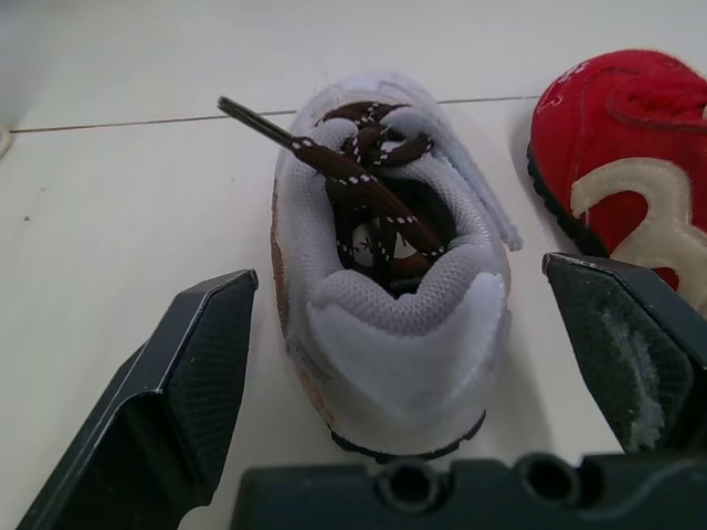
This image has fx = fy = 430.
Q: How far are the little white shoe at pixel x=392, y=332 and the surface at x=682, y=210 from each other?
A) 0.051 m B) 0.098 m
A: B) 0.098 m
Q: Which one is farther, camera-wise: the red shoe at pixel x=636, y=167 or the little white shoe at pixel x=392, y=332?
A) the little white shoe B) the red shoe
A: B) the red shoe
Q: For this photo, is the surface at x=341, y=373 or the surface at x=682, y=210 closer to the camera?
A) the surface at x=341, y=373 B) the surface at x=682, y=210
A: A) the surface at x=341, y=373
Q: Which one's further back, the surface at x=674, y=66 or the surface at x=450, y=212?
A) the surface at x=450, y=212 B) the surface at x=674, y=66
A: B) the surface at x=674, y=66
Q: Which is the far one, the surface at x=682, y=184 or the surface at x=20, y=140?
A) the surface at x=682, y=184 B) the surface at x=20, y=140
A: B) the surface at x=20, y=140
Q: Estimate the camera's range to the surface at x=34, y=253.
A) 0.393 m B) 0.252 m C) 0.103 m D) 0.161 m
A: D) 0.161 m
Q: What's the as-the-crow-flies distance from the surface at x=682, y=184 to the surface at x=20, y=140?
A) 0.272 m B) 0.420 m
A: A) 0.272 m
